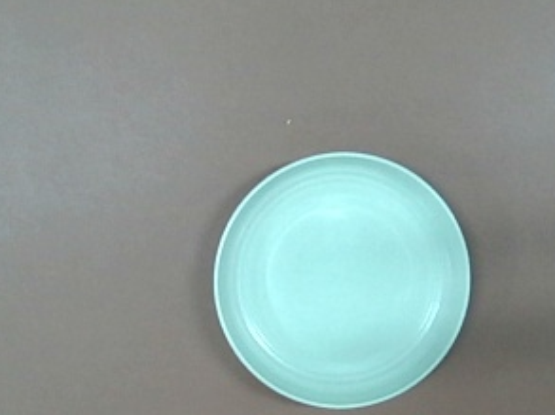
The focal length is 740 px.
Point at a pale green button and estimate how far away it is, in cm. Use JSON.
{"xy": [341, 268], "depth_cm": 54.2}
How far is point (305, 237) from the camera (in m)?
0.54
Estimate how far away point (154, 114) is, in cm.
52.5
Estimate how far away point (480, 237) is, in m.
0.54
